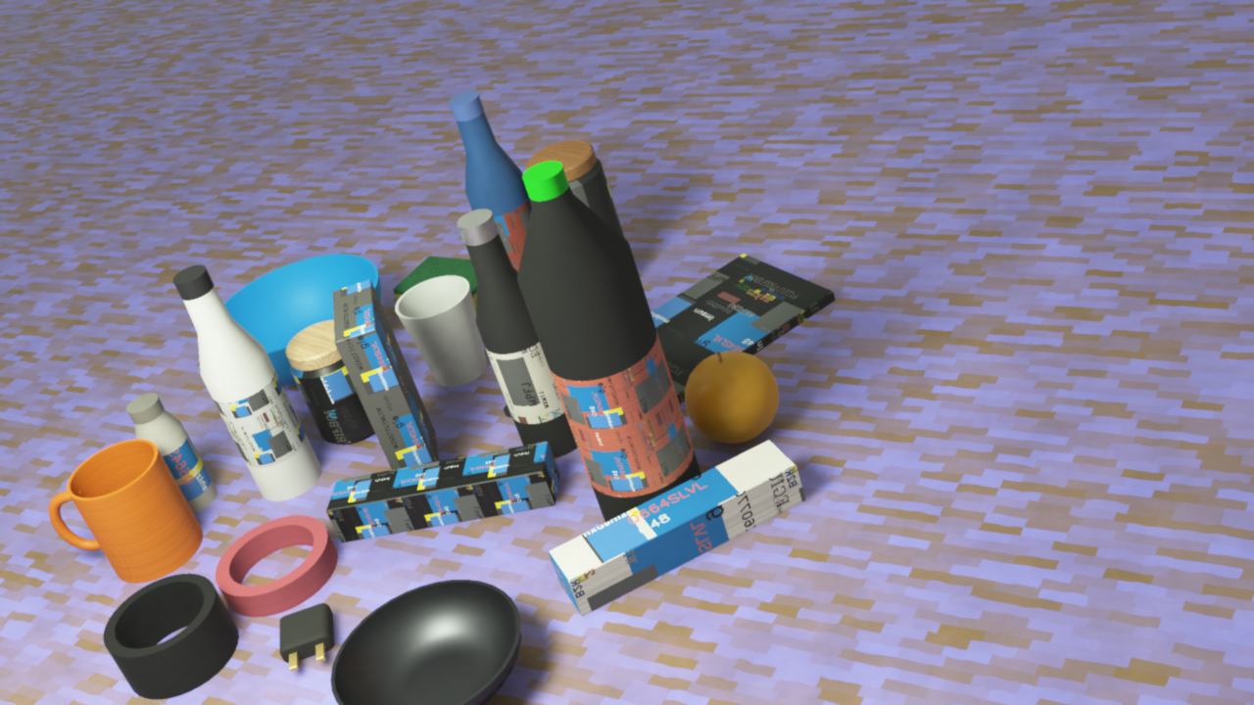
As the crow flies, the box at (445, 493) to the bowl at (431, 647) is 0.16 meters.
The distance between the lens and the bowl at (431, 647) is 1.19 meters.
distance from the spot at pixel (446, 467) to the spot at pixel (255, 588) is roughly 0.19 meters
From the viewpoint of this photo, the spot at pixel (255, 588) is 1.28 meters away.
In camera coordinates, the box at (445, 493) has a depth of 1.30 meters.
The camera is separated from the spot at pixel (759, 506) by 1.20 meters.
